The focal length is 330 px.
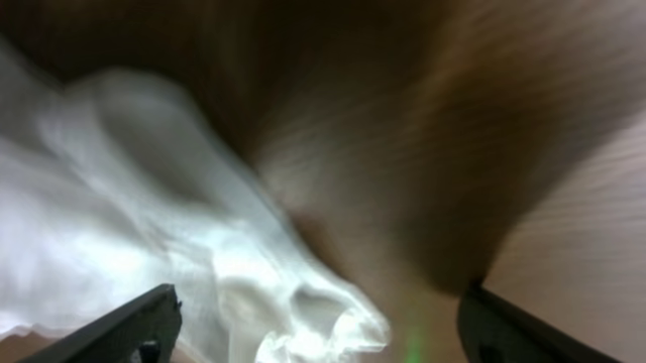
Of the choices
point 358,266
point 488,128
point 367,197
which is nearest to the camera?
point 488,128

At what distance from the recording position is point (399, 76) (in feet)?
0.182

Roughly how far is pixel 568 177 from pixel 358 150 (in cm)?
4.0

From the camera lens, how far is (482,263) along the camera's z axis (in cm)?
8.6

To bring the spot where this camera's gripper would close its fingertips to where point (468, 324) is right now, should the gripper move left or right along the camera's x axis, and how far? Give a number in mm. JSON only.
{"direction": "right", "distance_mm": 42}

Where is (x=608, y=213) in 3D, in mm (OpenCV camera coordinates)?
(57, 7, 64)

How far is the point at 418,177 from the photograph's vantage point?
0.232 feet

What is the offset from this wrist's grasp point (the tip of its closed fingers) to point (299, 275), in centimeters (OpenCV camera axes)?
(-0.7, -0.4, 1.3)

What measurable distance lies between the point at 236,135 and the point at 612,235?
0.084m

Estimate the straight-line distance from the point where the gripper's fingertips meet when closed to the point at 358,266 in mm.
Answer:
16

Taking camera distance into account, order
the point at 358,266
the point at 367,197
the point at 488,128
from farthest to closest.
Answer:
the point at 358,266
the point at 367,197
the point at 488,128

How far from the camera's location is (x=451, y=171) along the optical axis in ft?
0.220

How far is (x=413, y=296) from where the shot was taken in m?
0.107

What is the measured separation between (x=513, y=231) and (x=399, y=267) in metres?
0.034

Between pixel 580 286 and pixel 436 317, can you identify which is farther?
pixel 436 317

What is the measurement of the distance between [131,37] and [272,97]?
3.0cm

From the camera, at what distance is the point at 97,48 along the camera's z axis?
0.224 ft

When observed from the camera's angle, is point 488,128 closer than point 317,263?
Yes

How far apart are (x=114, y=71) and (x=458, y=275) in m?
0.101

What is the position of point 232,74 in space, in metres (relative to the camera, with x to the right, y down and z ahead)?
(-0.017, -0.021, 0.064)

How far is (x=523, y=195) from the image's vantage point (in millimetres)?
67

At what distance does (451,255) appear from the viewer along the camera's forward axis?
0.285 feet

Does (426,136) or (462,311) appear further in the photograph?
(462,311)

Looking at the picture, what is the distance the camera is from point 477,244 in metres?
0.081

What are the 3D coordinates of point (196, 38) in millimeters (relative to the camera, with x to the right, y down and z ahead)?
(-23, -26, 60)

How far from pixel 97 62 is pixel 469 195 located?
8.6 cm
